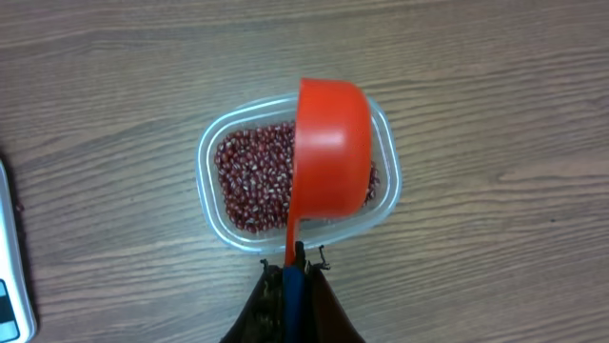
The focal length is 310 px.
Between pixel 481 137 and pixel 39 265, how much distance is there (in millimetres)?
464

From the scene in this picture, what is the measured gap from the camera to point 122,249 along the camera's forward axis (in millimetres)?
294

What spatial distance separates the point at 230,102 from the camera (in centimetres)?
31.6

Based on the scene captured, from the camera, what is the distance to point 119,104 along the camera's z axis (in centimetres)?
30.5

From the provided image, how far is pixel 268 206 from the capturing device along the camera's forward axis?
27.5cm

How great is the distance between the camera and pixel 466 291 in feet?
1.06

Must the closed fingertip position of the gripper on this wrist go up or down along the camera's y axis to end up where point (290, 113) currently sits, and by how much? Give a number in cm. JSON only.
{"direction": "up", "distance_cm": 8.3}

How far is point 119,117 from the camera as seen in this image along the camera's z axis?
304mm

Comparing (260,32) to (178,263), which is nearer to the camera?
(178,263)

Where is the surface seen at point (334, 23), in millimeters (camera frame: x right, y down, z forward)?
(35, -159, 334)

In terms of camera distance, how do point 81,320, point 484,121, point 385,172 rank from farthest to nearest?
1. point 484,121
2. point 81,320
3. point 385,172

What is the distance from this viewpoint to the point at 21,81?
29.8 cm

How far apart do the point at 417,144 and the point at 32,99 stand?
0.39m

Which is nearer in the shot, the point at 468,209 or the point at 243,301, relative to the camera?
the point at 243,301

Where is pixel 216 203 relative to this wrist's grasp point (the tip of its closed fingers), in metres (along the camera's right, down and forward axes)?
(-0.067, -0.009, 0.148)

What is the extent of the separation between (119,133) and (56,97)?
2.77 inches

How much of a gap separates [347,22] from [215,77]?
15.5cm

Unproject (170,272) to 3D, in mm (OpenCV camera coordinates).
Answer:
(-126, 98, 296)

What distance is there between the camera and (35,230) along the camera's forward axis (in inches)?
11.34

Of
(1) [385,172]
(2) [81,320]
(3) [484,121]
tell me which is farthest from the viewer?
(3) [484,121]

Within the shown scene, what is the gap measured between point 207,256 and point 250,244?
0.09 meters

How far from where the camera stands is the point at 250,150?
0.893 ft

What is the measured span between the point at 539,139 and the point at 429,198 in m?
0.15

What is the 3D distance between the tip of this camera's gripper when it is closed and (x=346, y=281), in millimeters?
234

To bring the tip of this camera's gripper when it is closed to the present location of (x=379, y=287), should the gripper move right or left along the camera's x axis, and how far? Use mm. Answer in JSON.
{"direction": "right", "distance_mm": 79}

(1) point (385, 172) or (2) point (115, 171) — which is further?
(2) point (115, 171)

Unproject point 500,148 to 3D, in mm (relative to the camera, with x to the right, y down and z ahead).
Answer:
(219, -24, 339)
